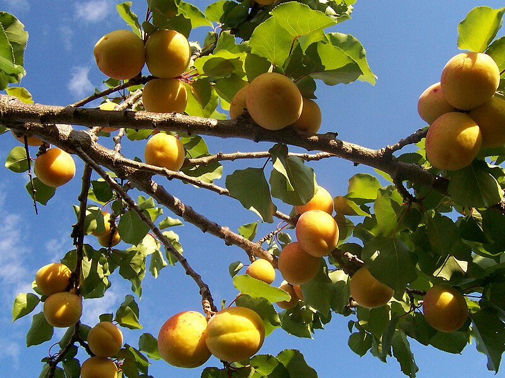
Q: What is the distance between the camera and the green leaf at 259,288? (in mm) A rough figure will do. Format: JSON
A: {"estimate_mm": 438}
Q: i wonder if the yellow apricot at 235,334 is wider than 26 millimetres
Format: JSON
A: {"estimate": true}
